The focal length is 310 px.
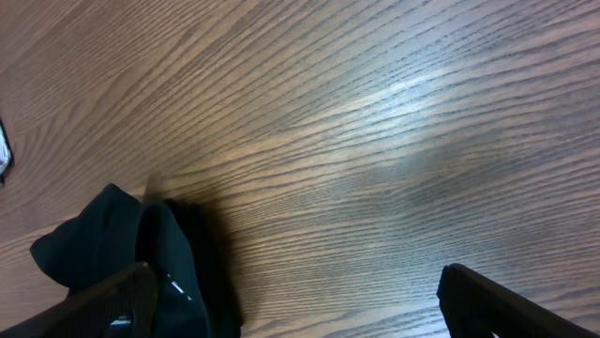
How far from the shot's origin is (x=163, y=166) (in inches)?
12.31

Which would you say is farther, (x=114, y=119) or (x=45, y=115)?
(x=45, y=115)

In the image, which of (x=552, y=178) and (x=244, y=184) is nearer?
(x=552, y=178)

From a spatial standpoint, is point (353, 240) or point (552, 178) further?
point (353, 240)

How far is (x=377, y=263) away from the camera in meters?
0.241

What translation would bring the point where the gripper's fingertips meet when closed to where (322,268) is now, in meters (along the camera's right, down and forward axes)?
(0.022, 0.051, 0.164)

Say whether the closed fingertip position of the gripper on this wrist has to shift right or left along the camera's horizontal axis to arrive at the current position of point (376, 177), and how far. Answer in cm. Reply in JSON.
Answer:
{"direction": "right", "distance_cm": 6.1}

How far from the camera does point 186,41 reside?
0.927 feet

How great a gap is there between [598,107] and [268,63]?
0.222 m

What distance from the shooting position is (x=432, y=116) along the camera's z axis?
21.3cm

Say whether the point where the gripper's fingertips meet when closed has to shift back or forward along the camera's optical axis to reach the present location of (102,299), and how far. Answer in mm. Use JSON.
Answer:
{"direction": "back", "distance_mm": 25}

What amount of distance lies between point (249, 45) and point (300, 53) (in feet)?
0.155

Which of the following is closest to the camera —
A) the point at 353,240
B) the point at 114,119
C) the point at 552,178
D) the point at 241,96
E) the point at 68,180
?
the point at 552,178

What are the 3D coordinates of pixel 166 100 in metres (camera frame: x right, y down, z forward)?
(-0.130, -0.066, 0.300)

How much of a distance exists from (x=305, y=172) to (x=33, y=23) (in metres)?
0.385

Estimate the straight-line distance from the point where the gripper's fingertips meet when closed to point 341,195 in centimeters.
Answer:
15.5

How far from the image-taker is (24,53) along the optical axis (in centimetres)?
37.6

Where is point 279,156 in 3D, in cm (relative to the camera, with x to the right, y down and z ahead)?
(-1.5, -1.0, 26.1)

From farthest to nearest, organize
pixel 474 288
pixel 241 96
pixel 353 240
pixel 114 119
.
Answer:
pixel 114 119 > pixel 241 96 > pixel 353 240 > pixel 474 288

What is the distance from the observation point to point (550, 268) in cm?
19.7

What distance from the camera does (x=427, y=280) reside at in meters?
0.228

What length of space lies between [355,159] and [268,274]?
0.135 m

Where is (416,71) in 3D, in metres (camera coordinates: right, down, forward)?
(0.084, -0.067, 0.213)

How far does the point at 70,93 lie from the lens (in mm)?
353

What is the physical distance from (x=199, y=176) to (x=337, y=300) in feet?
0.561

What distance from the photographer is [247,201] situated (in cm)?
27.9
